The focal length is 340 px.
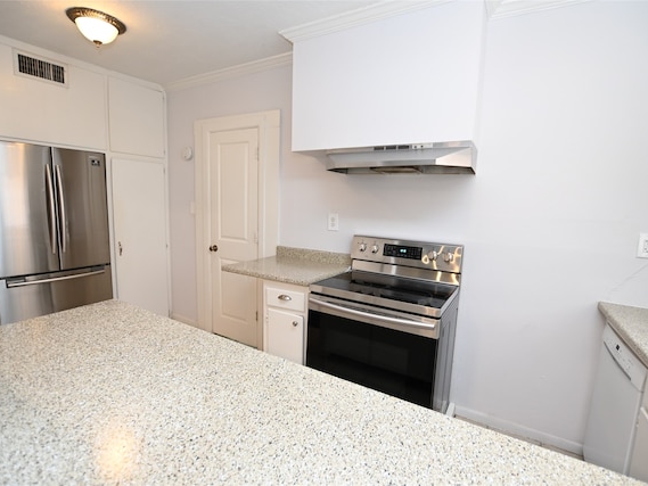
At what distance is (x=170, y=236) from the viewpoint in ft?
11.7

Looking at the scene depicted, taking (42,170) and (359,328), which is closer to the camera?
(359,328)

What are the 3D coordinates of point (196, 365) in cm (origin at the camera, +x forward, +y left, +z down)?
(92, 34, 33)

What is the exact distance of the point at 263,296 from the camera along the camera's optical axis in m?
2.13

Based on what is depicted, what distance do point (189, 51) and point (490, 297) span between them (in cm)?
273

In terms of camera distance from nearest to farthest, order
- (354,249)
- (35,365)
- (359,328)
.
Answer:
(35,365), (359,328), (354,249)

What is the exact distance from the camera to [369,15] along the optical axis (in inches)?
71.4

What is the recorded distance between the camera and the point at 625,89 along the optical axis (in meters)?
1.62

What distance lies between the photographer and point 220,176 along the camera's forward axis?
3.10 metres

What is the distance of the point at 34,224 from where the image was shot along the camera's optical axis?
8.19 ft

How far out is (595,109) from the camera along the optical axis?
5.51ft

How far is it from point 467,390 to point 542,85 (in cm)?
184

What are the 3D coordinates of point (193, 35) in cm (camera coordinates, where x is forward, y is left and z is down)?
(229, 88, -139)

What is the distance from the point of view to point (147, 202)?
3.34 m

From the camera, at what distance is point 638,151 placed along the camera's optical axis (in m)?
1.62

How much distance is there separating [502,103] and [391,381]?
1.64 metres

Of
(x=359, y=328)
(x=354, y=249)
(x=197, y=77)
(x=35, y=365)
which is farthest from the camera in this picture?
(x=197, y=77)

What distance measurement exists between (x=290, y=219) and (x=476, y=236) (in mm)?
1399

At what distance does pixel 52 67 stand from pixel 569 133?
3563 mm

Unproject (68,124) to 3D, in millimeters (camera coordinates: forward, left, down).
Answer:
(2733, 2033, -945)

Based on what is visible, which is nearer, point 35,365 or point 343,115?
point 35,365

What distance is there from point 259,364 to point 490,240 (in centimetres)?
160

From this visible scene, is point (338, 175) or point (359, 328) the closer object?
point (359, 328)
